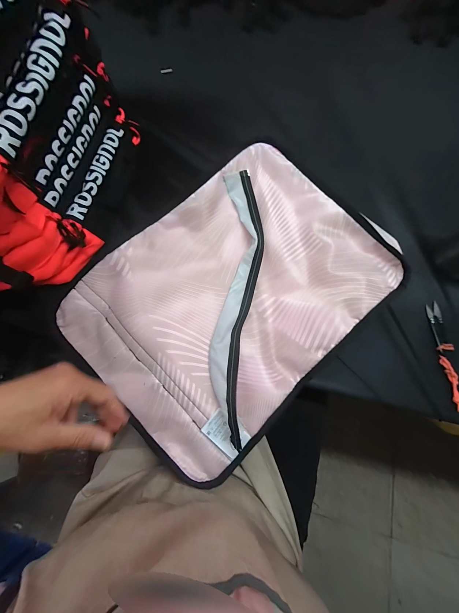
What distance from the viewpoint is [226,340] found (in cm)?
35.8

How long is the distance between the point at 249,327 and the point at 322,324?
4.57 inches

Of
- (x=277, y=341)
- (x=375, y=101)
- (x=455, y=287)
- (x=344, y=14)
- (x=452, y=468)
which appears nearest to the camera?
(x=277, y=341)

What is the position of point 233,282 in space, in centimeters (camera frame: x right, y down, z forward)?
(0.7, -4.1, 38.9)

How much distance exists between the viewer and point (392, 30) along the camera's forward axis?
0.64 m

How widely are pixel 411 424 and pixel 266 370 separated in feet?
3.98

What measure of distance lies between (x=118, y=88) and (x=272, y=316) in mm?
705

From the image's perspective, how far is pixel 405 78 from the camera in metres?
0.60

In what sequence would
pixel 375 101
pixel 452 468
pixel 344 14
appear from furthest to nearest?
pixel 452 468
pixel 344 14
pixel 375 101

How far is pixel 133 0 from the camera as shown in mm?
719

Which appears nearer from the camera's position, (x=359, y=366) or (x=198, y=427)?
(x=198, y=427)

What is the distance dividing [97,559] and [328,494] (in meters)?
1.10

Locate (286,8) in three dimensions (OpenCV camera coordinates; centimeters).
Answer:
(16.9, -88.2, 66.8)

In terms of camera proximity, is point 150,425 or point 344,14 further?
point 344,14

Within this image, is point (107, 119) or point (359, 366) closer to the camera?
point (359, 366)

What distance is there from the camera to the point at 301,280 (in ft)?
1.28

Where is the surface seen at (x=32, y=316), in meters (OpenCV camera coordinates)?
(-0.522, 0.028, 0.595)

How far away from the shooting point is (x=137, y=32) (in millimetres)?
659

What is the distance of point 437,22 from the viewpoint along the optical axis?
0.63 metres

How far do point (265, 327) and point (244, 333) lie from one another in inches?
1.56

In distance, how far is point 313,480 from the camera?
44.6 cm

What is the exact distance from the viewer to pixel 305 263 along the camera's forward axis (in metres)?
0.39

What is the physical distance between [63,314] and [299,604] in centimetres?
43.1
